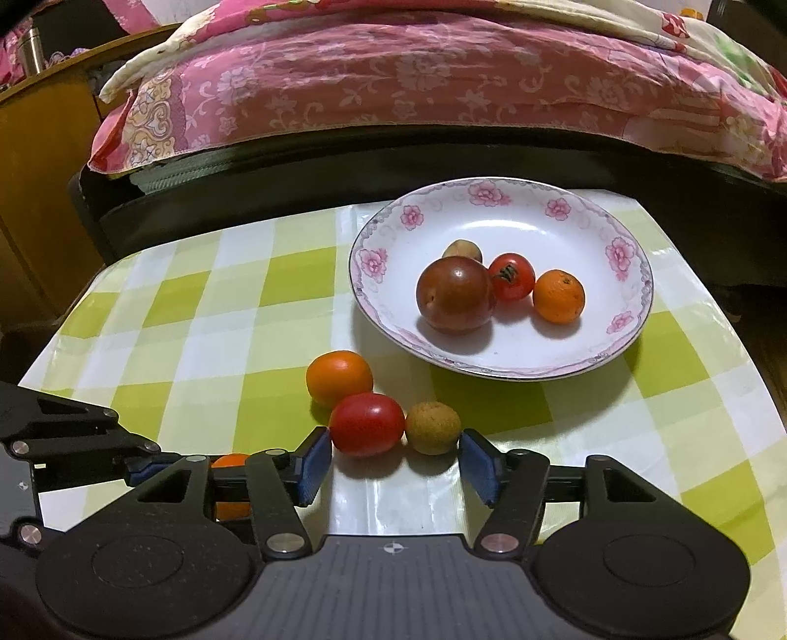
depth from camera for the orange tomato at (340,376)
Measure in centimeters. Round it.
17 centimeters
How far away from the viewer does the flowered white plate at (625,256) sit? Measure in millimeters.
192 millimeters
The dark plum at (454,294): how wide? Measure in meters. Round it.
0.04 meters
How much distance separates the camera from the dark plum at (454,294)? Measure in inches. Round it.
7 inches
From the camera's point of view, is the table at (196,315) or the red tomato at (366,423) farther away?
the table
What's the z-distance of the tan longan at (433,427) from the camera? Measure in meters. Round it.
0.14 meters
